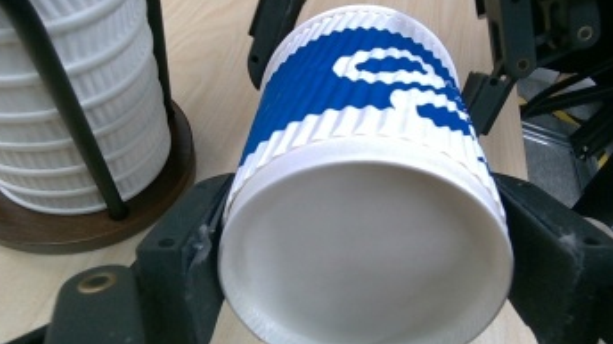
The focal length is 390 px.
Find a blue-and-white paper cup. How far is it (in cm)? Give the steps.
Pixel: (366, 250)
Edge pixels: (222, 240), (480, 151)
Size in the image = sqrt((480 - 222)**2 + (240 - 151)**2) = 273 px
True size ~ 5.2 cm
Distance from the camera = focal length * true size / size in the image = 390 * 5.2 / 273 = 7.4 cm
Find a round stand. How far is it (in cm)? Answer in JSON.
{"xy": [27, 230], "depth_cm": 16.4}
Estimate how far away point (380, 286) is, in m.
0.077
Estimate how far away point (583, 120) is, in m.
1.487
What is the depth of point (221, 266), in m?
0.075
